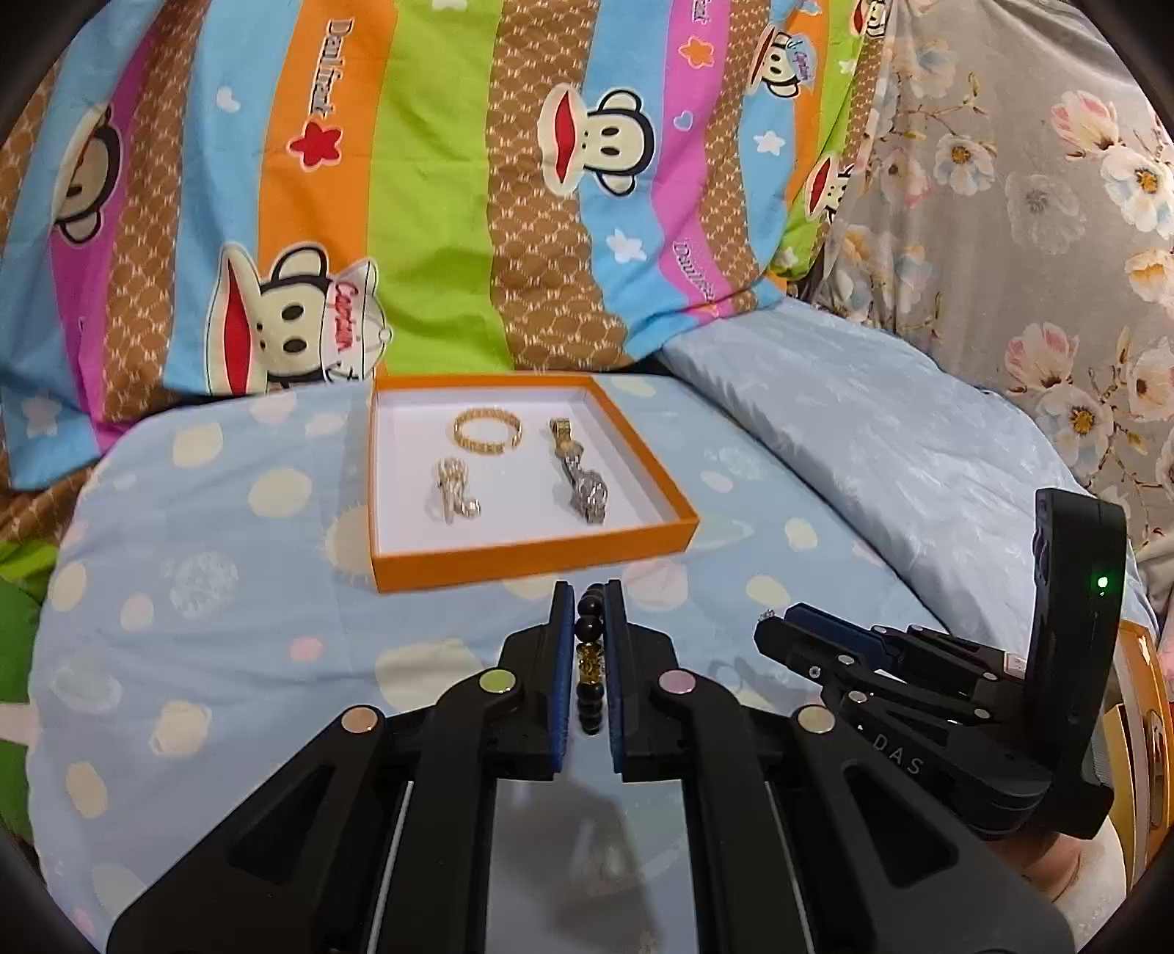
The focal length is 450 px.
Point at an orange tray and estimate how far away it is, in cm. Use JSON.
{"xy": [529, 565], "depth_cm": 25.9}
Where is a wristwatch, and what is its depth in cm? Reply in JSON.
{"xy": [582, 478], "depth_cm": 32.3}
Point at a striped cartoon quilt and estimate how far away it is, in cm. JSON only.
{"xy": [439, 183], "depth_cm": 43.1}
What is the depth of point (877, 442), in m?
0.47
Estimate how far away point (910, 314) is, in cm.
88.8
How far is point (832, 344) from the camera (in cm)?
75.3
